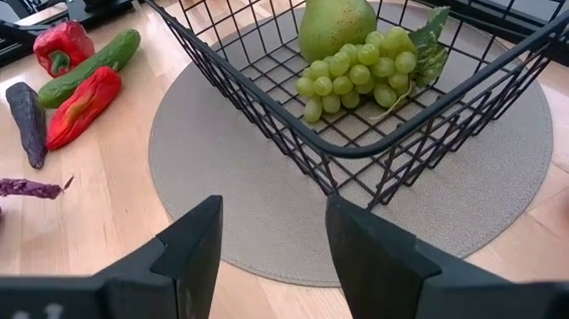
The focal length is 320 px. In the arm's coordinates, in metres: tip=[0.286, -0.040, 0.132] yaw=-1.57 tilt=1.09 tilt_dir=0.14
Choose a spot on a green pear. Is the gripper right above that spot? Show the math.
Green pear: at (340, 17)
Going straight down, the gripper lands at: (320, 316)
Gap right in the image: about 0.056 m
Gap up in the image: about 0.220 m
Image right, in the arm's axes = (cos(yaw), sin(yaw)) = (cos(-1.57), sin(-1.57)) = (0.001, -1.000)
Image up, in the arm's axes = (-sin(yaw), cos(yaw)) = (1.000, 0.001)
Move = gap right * image right + gap up * image up = 0.056 * (0.001, -1.000) + 0.220 * (1.000, 0.001) = (0.220, -0.056) m
Goal = tip + move = (0.286, -0.040) + (0.220, -0.056) = (0.506, -0.096) m
Length of the move = sqrt(0.220^2 + (-0.056)^2) = 0.227 m
Lined up (within 0.02 m)? 0.227 >= 0.02, so no
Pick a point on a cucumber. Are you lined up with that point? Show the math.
Cucumber: at (117, 52)
Going straight down, the gripper lands at: (320, 316)
Gap right in the image: about -0.224 m
Gap up in the image: about 0.342 m
Image right, in the arm's axes = (cos(yaw), sin(yaw)) = (cos(-1.57), sin(-1.57)) = (0.001, -1.000)
Image up, in the arm's axes = (-sin(yaw), cos(yaw)) = (1.000, 0.001)
Move = gap right * image right + gap up * image up = -0.224 * (0.001, -1.000) + 0.342 * (1.000, 0.001) = (0.342, 0.224) m
Goal = tip + move = (0.286, -0.040) + (0.342, 0.224) = (0.628, 0.184) m
Length of the move = sqrt(0.342^2 + 0.224^2) = 0.409 m
Lined up (within 0.02 m)? 0.409 >= 0.02, so no
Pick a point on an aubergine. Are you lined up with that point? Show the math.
Aubergine: at (27, 110)
Going straight down, the gripper lands at: (320, 316)
Gap right in the image: about -0.322 m
Gap up in the image: about 0.249 m
Image right, in the arm's axes = (cos(yaw), sin(yaw)) = (cos(-1.57), sin(-1.57)) = (0.001, -1.000)
Image up, in the arm's axes = (-sin(yaw), cos(yaw)) = (1.000, 0.001)
Move = gap right * image right + gap up * image up = -0.322 * (0.001, -1.000) + 0.249 * (1.000, 0.001) = (0.249, 0.322) m
Goal = tip + move = (0.286, -0.040) + (0.249, 0.322) = (0.535, 0.282) m
Length of the move = sqrt(0.249^2 + 0.322^2) = 0.407 m
Lined up (within 0.02 m)? 0.407 >= 0.02, so no
